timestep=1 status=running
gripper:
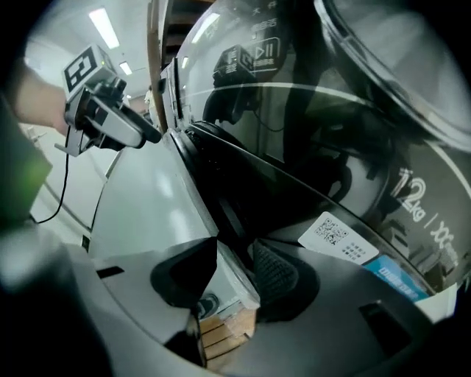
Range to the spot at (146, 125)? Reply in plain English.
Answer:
Its depth is about 15.7 centimeters.
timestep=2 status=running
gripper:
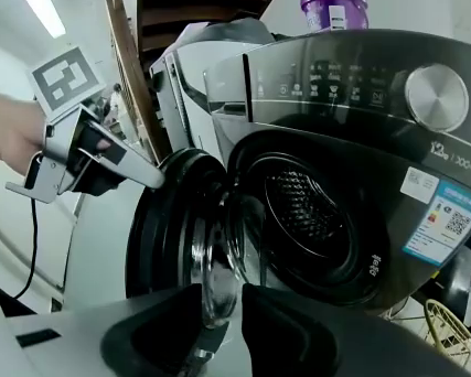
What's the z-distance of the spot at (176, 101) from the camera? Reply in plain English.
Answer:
Depth: 79.6 centimeters.
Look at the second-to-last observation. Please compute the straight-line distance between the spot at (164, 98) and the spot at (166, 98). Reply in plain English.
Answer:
~6.9 centimeters
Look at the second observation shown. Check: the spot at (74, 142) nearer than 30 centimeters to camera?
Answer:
Yes
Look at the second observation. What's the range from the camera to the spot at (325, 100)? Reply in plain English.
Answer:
I'd say 20.0 centimeters.
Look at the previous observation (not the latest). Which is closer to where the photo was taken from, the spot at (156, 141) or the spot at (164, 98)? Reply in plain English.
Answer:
The spot at (156, 141) is closest.
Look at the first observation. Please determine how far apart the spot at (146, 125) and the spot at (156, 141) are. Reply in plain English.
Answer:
About 3.6 centimeters, straight-line.
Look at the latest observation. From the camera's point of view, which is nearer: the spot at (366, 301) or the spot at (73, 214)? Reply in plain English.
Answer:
It looks like the spot at (366, 301) is nearer.
